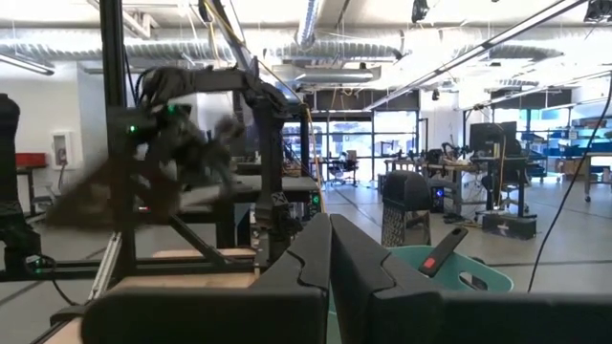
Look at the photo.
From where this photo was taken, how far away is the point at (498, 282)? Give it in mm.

It's about 401 millimetres away.

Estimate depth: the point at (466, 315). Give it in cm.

Roughly 3.5 centimetres from the viewpoint.

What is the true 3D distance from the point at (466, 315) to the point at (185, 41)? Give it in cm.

It comes to 455.9 centimetres.

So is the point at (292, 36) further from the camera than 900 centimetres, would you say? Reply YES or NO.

NO

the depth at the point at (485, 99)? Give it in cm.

The depth is 512.1 centimetres.

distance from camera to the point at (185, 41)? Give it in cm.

Roughly 397.5 centimetres from the viewpoint.

